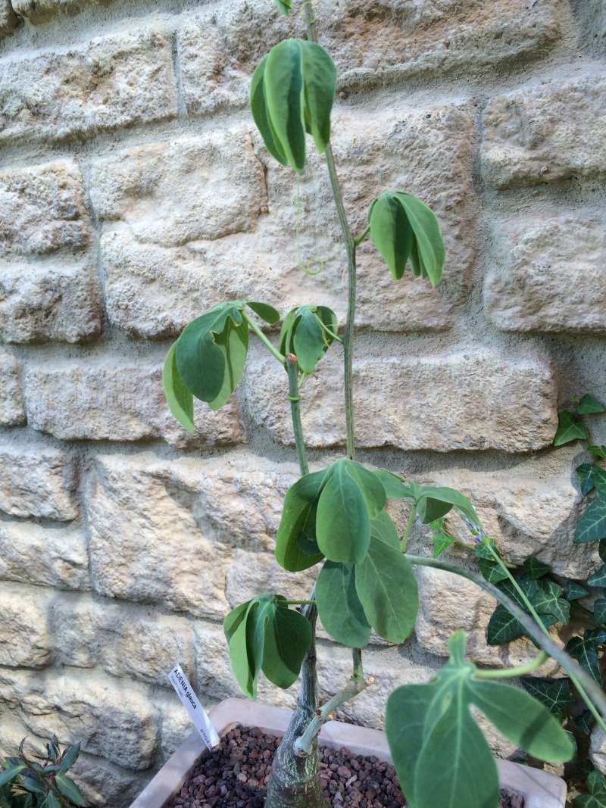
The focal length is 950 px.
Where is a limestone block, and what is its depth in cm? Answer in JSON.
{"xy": [307, 236], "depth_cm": 89.9}
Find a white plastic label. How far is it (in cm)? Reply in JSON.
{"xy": [193, 707], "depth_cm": 91.9}
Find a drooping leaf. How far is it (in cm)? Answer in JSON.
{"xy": [386, 586], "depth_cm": 64.0}
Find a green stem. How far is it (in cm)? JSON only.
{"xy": [297, 412], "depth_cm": 68.9}
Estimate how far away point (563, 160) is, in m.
0.79
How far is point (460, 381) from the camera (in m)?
0.86
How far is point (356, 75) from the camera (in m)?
0.86
